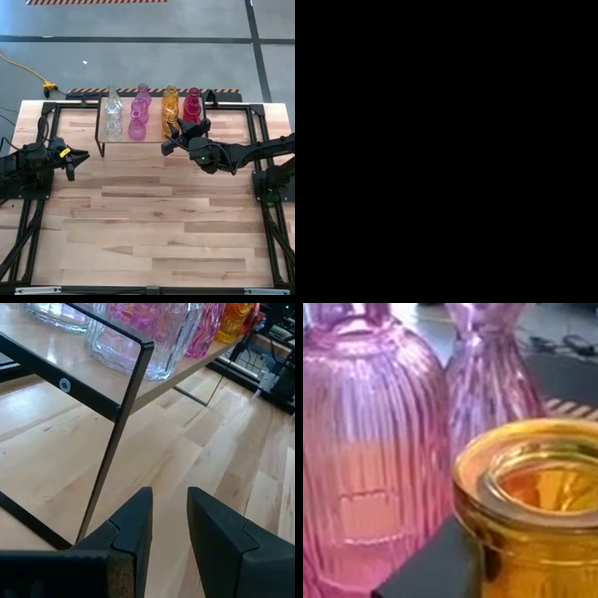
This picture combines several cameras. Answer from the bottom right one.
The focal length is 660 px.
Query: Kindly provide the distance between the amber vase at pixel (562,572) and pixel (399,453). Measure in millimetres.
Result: approximately 138 millimeters
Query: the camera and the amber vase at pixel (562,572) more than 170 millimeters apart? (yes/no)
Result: no
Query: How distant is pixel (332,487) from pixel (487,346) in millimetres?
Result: approximately 82 millimeters
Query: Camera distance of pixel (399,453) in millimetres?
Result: approximately 224 millimeters
